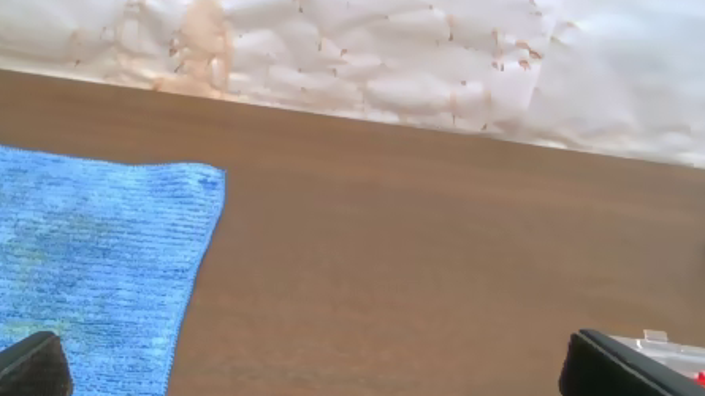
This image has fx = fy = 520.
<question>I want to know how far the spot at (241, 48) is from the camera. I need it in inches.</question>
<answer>22.5 inches</answer>
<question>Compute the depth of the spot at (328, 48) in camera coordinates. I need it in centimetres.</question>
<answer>57.9 centimetres</answer>
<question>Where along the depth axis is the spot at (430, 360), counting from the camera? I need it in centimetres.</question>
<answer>32.9 centimetres</answer>
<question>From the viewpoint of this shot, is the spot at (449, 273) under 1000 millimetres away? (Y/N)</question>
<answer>Y</answer>
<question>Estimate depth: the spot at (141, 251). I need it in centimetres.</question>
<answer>34.9 centimetres</answer>
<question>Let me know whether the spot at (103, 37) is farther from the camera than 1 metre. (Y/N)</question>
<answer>N</answer>
